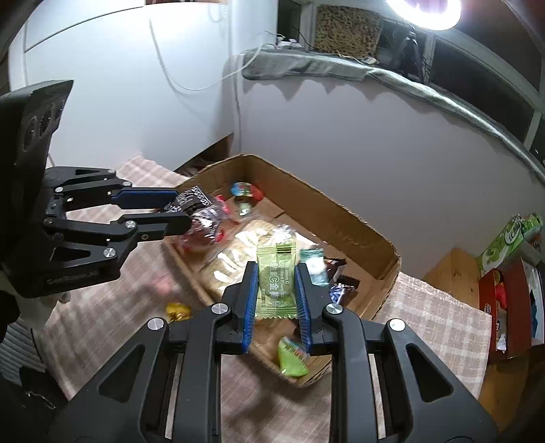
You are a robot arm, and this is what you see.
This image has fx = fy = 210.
In this image, the depth of the light green candy packet near (277, 286) is roughly 4.5 in.
Between the green snack near (291, 356) and the box near (341, 208), the distance is 6.5 in.
The box near (341, 208) appears at a camera distance of 9.2 in.
From the camera's viewpoint, the closer of the green snack near (291, 356) and pixel (387, 330) is pixel (387, 330).
Straight-line distance, the light green candy packet near (277, 286) to pixel (129, 306): 8.2 in.
Measured from the camera, pixel (395, 117) is 17.9 in away.
Seen from the camera, pixel (199, 174) lies at a depth of 10.6 in.
